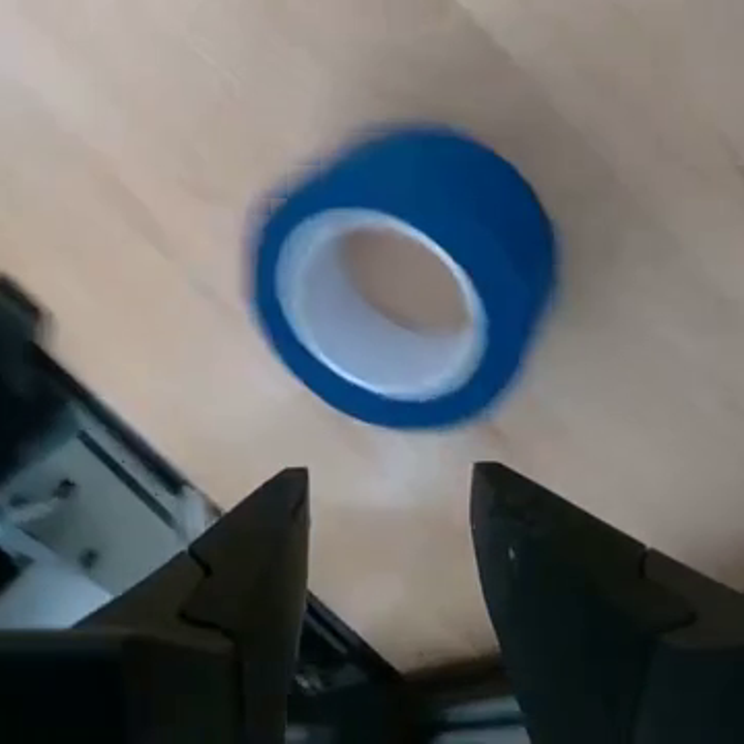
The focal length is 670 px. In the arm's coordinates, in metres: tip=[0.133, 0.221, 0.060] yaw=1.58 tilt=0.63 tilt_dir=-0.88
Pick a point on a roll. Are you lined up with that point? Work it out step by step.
Roll: at (404, 280)
Where the gripper would land, going straight down: (466, 366)
Error right in the image ≈ -0.025 m
Error up in the image ≈ -0.004 m
Image right, in the arm's axes = (cos(yaw), sin(yaw)) = (cos(1.58), sin(1.58)) = (-0.009, 1.000)
Image up, in the arm's axes = (-sin(yaw), cos(yaw)) = (-1.000, -0.009)
Move = error right * image right + error up * image up = -0.025 * (-0.009, 1.000) + (-0.004) * (-1.000, -0.009) = (0.004, -0.025) m
Goal = tip + move = (0.133, 0.221) + (0.004, -0.025) = (0.137, 0.196) m
Length of the move = sqrt(0.004^2 + (-0.025)^2) = 0.025 m
Lined up (within 0.02 m)? 0.025 >= 0.02, so no
